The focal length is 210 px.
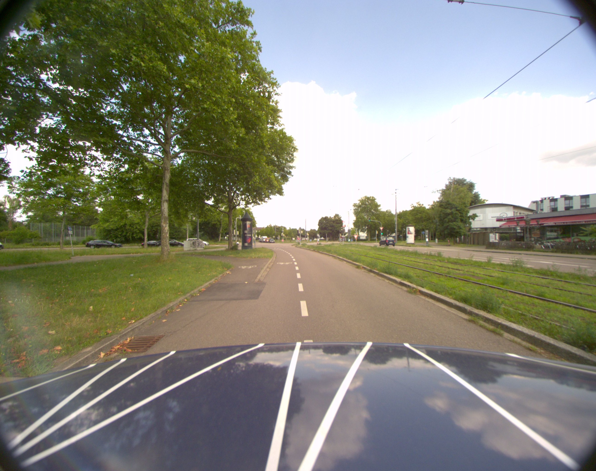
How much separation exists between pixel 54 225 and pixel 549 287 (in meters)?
107

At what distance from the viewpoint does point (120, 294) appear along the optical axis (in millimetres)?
5416

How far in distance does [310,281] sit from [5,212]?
95734 mm

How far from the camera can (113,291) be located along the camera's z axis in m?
5.70

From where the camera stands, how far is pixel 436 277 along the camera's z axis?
849cm

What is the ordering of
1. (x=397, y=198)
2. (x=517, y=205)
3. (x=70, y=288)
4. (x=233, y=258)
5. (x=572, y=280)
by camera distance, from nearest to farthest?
(x=70, y=288), (x=572, y=280), (x=233, y=258), (x=397, y=198), (x=517, y=205)

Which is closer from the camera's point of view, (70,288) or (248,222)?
(70,288)

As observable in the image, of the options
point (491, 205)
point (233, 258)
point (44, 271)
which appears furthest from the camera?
point (491, 205)

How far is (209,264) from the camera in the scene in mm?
11251

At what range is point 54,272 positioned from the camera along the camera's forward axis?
9.08 m

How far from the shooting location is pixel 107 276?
7.99m

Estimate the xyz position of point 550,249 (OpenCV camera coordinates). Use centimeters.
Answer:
(2505, 118, 2090)

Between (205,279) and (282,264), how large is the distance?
18.8 ft

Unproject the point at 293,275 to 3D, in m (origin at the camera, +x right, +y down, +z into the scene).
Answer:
(-0.26, 1.65, 9.10)

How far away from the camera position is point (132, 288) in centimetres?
626

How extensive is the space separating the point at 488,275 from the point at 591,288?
8.56ft

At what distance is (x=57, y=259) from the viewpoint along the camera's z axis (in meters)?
14.6

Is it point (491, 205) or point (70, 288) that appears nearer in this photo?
point (70, 288)

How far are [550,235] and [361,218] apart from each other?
55611 mm

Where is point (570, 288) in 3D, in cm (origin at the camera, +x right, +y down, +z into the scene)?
(853, 160, 657)

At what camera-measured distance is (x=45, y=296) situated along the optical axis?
535cm

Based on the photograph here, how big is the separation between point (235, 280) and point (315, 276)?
3291 mm

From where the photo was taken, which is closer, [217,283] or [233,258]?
[217,283]
